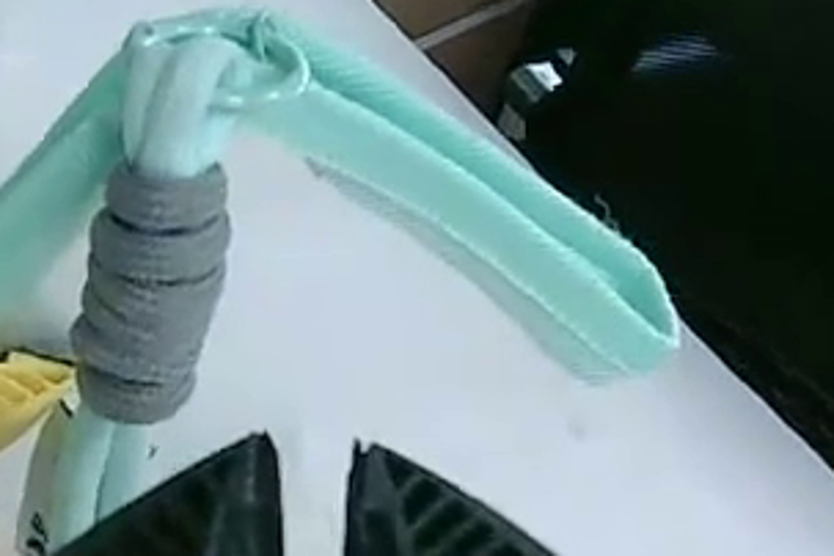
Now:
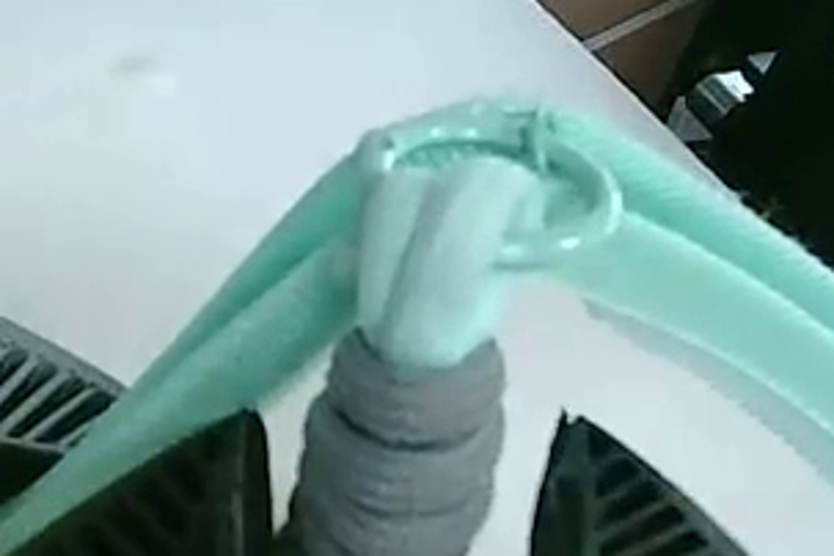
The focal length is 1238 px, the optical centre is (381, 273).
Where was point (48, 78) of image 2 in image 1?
out of view
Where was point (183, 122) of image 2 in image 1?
[28, 85]
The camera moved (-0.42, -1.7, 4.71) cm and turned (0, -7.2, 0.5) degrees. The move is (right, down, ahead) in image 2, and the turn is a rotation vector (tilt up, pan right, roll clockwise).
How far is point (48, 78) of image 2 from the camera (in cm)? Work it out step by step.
Same point in image 1: out of view, so can't triangulate
Depth ≈ 43.0 cm
